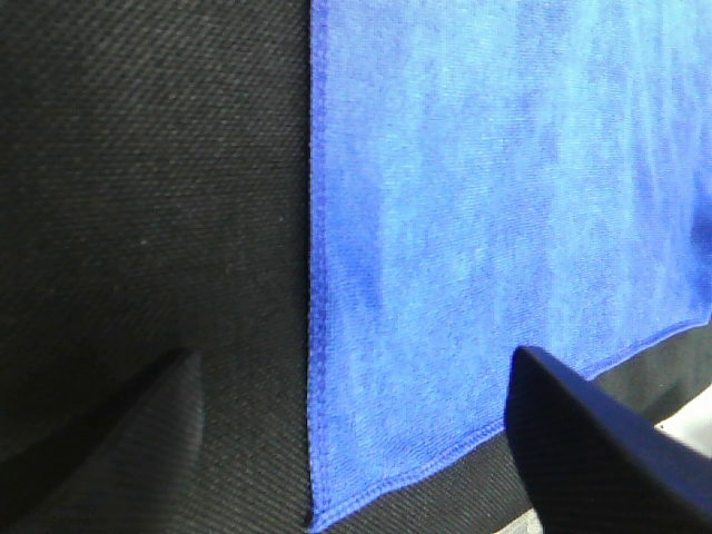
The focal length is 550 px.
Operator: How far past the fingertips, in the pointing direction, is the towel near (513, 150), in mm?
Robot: 105 mm in the pointing direction.
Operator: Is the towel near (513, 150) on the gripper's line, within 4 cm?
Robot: no
